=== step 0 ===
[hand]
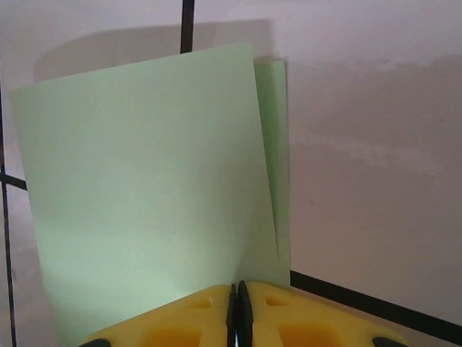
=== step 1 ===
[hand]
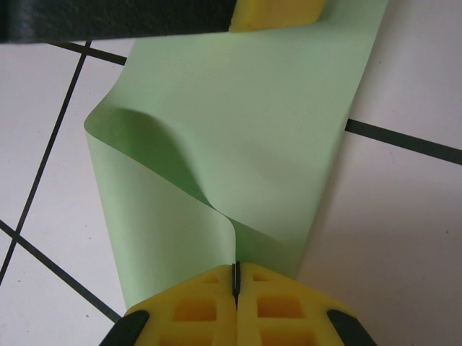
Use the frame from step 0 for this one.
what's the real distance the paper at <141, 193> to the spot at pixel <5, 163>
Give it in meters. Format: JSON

{"answer_m": 0.088}

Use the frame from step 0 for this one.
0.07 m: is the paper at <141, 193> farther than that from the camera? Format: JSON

{"answer": true}

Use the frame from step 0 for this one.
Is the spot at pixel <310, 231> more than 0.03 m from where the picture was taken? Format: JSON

{"answer": true}

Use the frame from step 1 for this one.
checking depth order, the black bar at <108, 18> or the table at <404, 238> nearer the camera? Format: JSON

{"answer": "black bar"}

